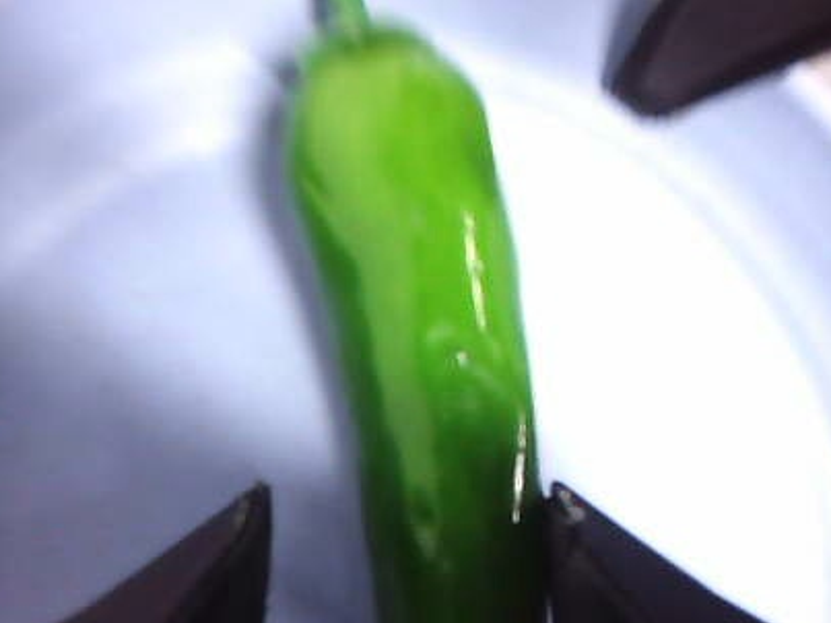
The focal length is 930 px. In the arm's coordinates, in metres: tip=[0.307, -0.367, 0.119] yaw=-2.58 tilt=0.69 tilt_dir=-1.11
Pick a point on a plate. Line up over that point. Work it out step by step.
Plate: at (34, 331)
Going straight down, the gripper lands at: (409, 559)
Error right in the picture ≈ -0.066 m
Error up in the picture ≈ 0.044 m
Picture right, in the arm's axes = (cos(yaw), sin(yaw)) = (cos(-2.58), sin(-2.58)) = (-0.846, -0.533)
Picture up, in the arm's axes = (-sin(yaw), cos(yaw)) = (0.533, -0.846)
Move = error right * picture right + error up * picture up = -0.066 * (-0.846, -0.533) + 0.044 * (0.533, -0.846) = (0.079, -0.002) m
Target = tip + move = (0.307, -0.367) + (0.079, -0.002) = (0.386, -0.369) m
Length of the move = sqrt(0.079^2 + (-0.002)^2) = 0.079 m
Lined up to begin with (within 0.02 m)? 0.079 >= 0.02, so no
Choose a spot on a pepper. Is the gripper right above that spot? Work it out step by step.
Pepper: at (390, 161)
Going straight down, the gripper lands at: (409, 559)
Error right in the picture ≈ -0.004 m
Error up in the picture ≈ 0.058 m
Picture right, in the arm's axes = (cos(yaw), sin(yaw)) = (cos(-2.58), sin(-2.58)) = (-0.846, -0.533)
Picture up, in the arm's axes = (-sin(yaw), cos(yaw)) = (0.533, -0.846)
Move = error right * picture right + error up * picture up = -0.004 * (-0.846, -0.533) + 0.058 * (0.533, -0.846) = (0.034, -0.047) m
Target = tip + move = (0.307, -0.367) + (0.034, -0.047) = (0.341, -0.414) m
Length of the move = sqrt(0.034^2 + (-0.047)^2) = 0.058 m
Lined up (within 0.02 m)? 0.058 >= 0.02, so no
